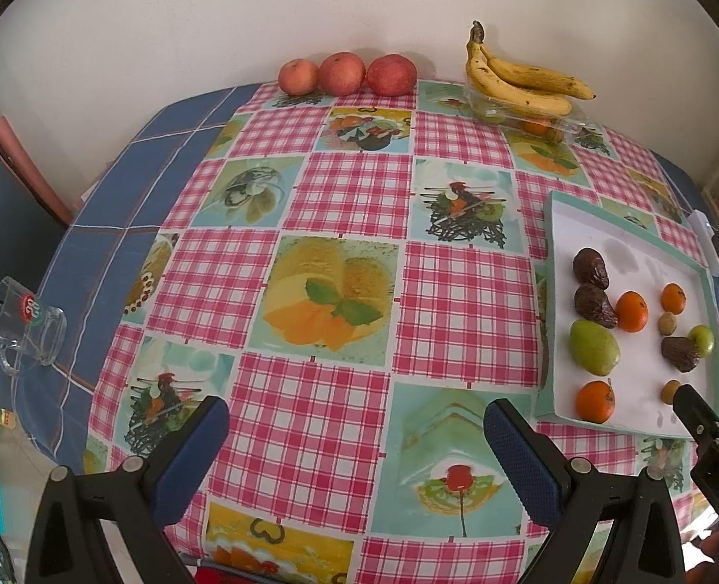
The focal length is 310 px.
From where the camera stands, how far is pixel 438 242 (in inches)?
11.08

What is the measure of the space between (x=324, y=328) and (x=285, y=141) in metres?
0.273

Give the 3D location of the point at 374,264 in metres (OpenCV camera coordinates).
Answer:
(0.013, -0.025, 0.275)

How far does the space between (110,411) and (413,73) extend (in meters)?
0.597

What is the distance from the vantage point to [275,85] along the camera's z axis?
0.482 metres

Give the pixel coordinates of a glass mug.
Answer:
(25,324)

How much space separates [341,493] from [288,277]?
0.188 metres

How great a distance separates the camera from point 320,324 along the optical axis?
9.88 inches

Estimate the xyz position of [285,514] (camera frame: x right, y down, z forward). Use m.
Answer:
(-0.053, 0.160, 0.174)

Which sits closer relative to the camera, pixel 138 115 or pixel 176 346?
pixel 176 346

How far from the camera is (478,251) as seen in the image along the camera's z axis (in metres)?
0.275

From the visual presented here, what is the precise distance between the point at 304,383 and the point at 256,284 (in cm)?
10.4

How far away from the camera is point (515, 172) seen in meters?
0.317

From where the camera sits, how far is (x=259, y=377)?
23.2 centimetres

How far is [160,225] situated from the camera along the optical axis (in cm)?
32.6

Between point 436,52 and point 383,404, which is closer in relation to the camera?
point 383,404

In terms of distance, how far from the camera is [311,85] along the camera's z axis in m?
0.426

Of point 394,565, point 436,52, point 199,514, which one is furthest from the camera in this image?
point 436,52
